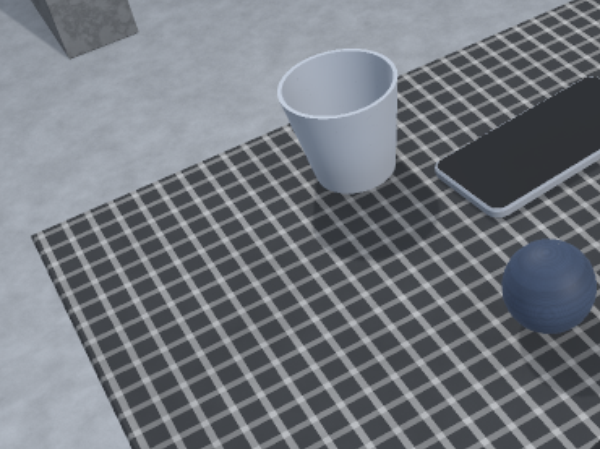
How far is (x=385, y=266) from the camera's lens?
2.399 ft

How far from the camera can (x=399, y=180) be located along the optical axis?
796 millimetres

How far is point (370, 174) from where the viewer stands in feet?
2.57

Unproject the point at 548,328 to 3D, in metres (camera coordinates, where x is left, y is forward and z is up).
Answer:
(-0.144, 0.632, -0.061)

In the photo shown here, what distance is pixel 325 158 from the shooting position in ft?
2.53

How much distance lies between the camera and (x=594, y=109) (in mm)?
799

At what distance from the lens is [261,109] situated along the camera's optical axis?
2517 millimetres

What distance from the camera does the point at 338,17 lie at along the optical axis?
108.66 inches

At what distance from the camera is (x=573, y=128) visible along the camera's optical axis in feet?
2.58

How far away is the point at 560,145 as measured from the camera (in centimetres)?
77.6

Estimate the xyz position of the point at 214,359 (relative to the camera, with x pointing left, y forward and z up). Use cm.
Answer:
(5.2, 70.1, -8.4)
